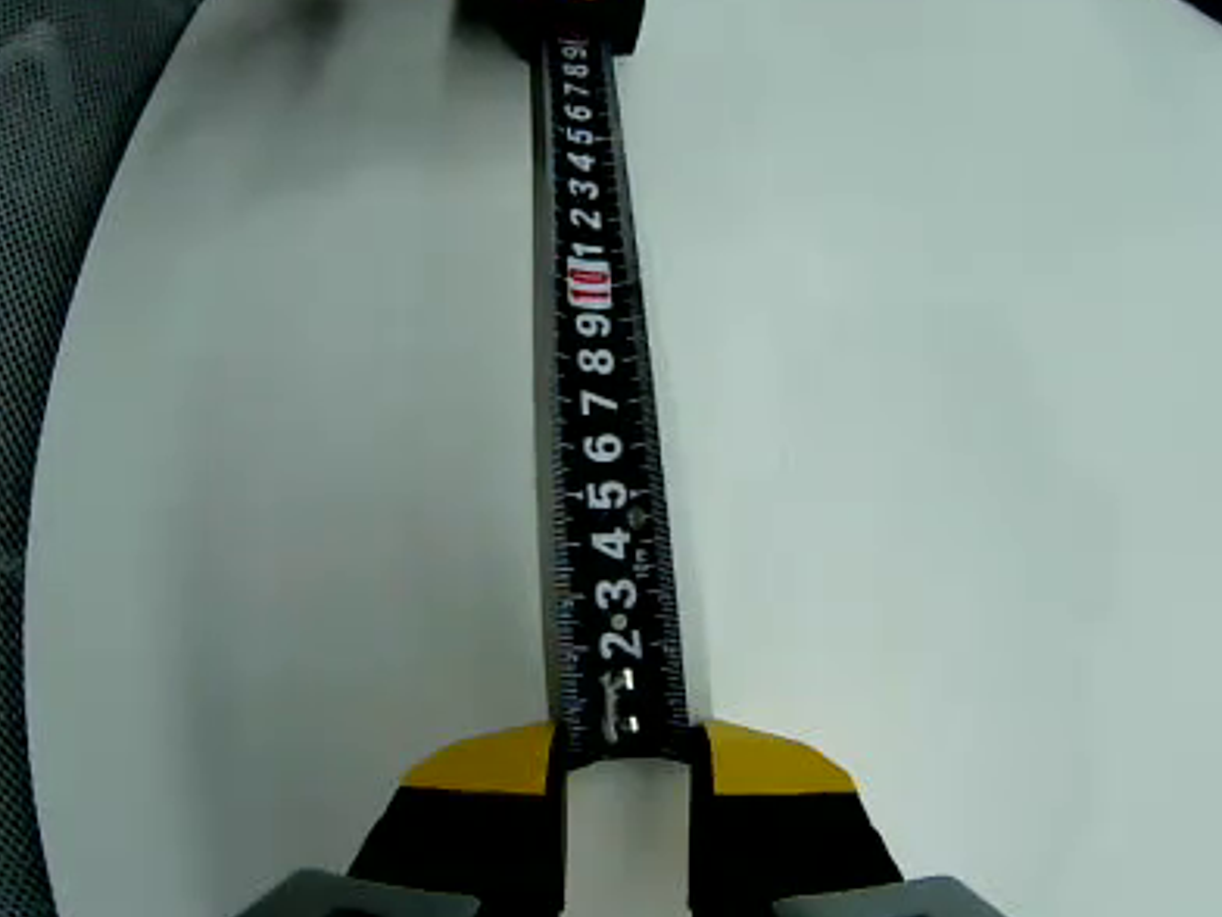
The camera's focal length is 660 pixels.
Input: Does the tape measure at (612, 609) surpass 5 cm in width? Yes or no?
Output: no
